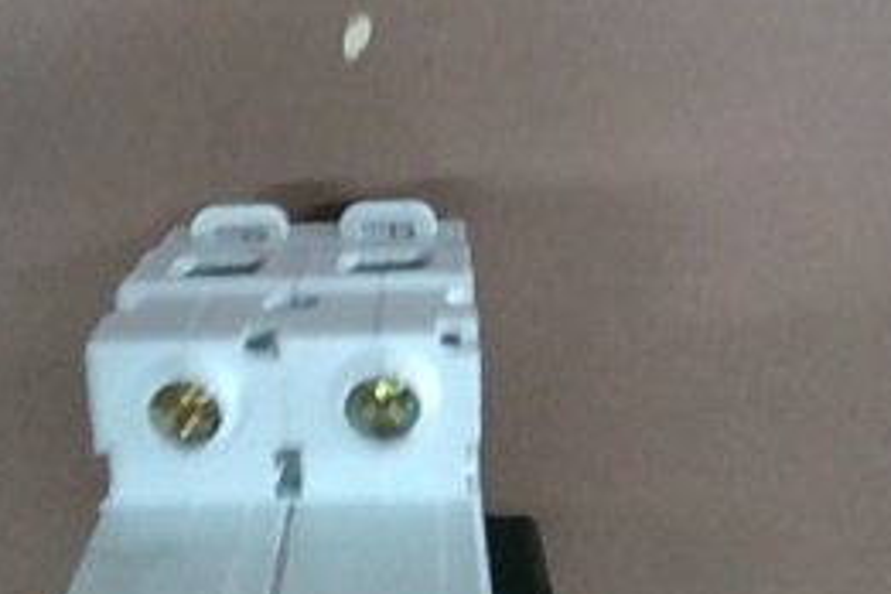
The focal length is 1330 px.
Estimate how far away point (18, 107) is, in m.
0.162
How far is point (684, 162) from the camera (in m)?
0.162
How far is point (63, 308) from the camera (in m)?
0.167
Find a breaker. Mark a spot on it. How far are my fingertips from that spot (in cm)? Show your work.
Where the fingertips would meet: at (317, 585), depth ≈ 16.4 cm
Breaker: at (285, 558), depth ≈ 11.7 cm
Ahead = object depth − fingertip depth = 11.7 − 16.4 = -4.7 cm
Right of the fingertips ≈ 0.0 cm
Down from the fingertips ≈ -2.0 cm
Distance = √(ahead² + right² + down²) = √((-4.7)² + 0.0² + (-2.0)²) = 5.1 cm
